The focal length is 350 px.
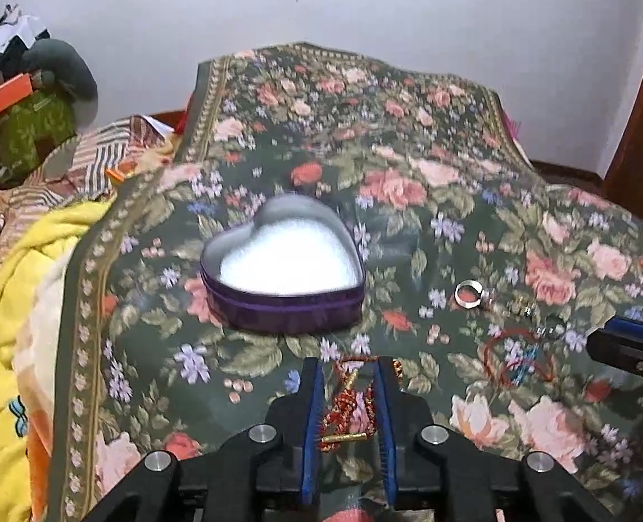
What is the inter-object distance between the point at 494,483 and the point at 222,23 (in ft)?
5.176

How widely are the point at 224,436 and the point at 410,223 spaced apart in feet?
0.646

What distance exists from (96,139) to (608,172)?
2.625 m

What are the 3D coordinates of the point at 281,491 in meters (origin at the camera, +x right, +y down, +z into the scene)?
(-0.009, 0.047, 0.059)

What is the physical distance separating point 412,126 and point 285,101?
25.1 centimetres

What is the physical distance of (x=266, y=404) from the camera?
0.161m

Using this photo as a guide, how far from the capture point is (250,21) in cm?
116.0

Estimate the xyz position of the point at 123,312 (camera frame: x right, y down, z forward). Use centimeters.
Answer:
(-13.1, 3.2, 20.0)

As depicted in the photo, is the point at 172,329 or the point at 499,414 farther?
the point at 172,329

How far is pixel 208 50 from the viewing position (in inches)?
48.26

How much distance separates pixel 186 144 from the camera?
510 millimetres

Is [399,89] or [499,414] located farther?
[399,89]

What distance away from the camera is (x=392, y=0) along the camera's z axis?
3.713 feet

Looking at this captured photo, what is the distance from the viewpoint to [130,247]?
0.243m

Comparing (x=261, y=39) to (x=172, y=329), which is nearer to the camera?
(x=172, y=329)

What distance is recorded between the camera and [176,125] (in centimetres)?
85.9

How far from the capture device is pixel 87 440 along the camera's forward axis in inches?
6.40

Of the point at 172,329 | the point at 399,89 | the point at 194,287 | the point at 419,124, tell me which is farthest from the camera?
the point at 399,89

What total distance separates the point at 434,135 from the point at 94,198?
75.5cm

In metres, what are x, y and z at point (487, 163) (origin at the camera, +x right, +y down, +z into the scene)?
(0.328, -0.200, 0.618)

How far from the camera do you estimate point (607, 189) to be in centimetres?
163.7

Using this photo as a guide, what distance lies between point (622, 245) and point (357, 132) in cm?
39.8

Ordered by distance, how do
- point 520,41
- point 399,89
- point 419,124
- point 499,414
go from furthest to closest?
point 520,41
point 399,89
point 419,124
point 499,414
